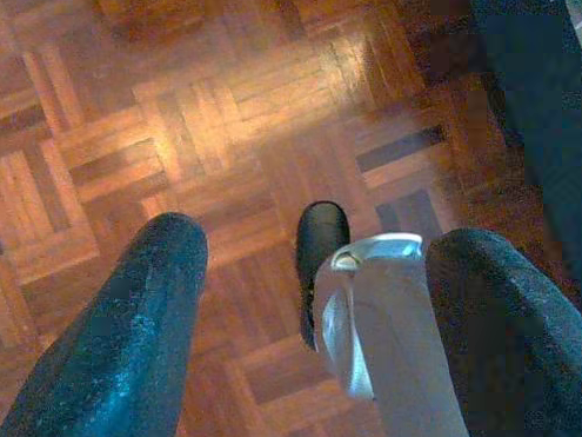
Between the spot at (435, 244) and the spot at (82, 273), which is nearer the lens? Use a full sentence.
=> Of the spot at (82, 273) and the spot at (435, 244), nearest the camera position is the spot at (435, 244).
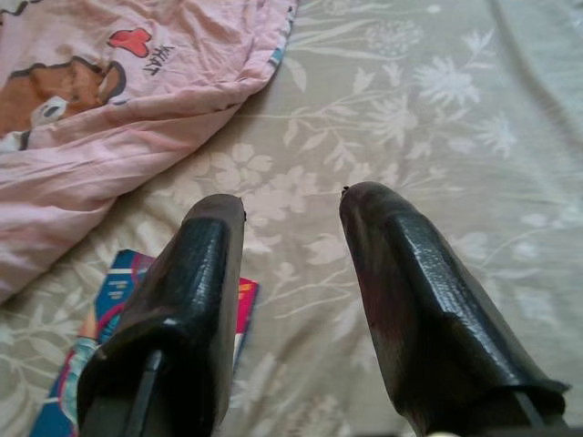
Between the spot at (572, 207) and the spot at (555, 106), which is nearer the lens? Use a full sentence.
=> Of the spot at (555, 106) and the spot at (572, 207), nearest the camera position is the spot at (572, 207).
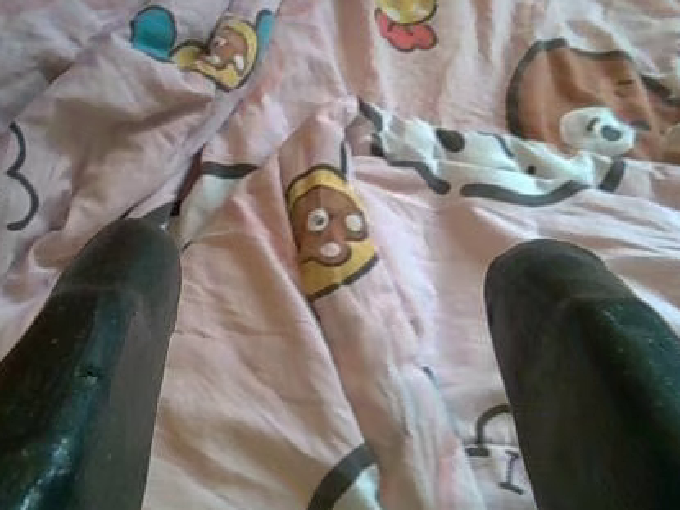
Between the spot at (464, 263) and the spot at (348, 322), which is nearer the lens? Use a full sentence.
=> Of the spot at (348, 322) and the spot at (464, 263), nearest the camera position is the spot at (348, 322).
